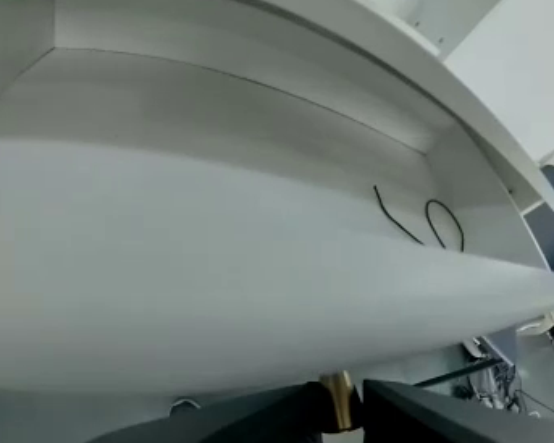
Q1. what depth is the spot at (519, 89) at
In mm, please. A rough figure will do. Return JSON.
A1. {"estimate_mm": 565}

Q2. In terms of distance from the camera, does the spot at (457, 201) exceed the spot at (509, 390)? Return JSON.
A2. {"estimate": false}

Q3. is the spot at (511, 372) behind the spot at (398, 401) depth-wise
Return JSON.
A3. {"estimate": true}

